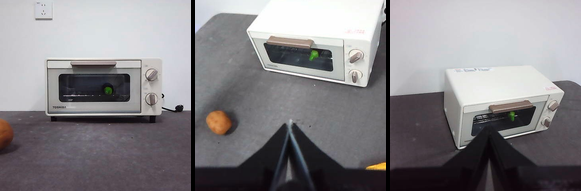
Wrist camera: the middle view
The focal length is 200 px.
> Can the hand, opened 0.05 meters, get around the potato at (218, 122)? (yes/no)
No
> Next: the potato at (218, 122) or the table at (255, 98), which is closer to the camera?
Out of the potato at (218, 122) and the table at (255, 98), closest to the camera is the potato.
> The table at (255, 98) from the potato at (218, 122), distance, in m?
A straight line from the table at (255, 98) to the potato at (218, 122) would be 0.148 meters long.
